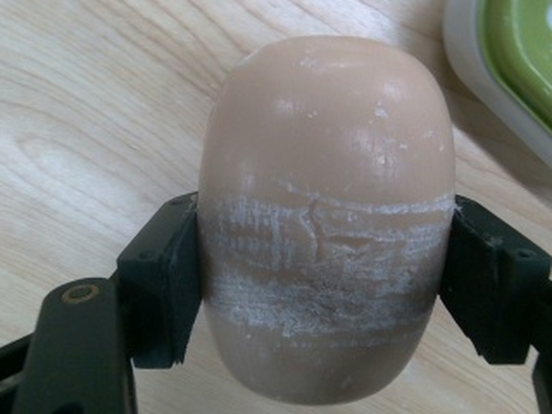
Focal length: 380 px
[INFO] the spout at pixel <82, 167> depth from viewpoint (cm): Not found.
